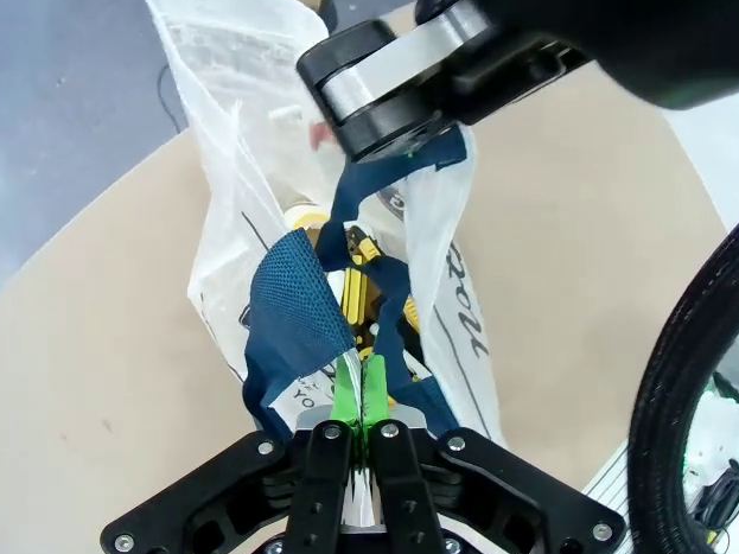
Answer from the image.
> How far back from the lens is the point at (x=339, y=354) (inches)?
around 5.6in
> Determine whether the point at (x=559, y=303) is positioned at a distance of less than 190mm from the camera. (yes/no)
no
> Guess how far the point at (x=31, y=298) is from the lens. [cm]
around 35.2cm
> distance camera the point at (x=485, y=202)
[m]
around 0.446m
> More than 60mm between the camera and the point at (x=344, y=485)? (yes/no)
yes
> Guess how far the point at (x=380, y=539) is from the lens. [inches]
around 3.0in
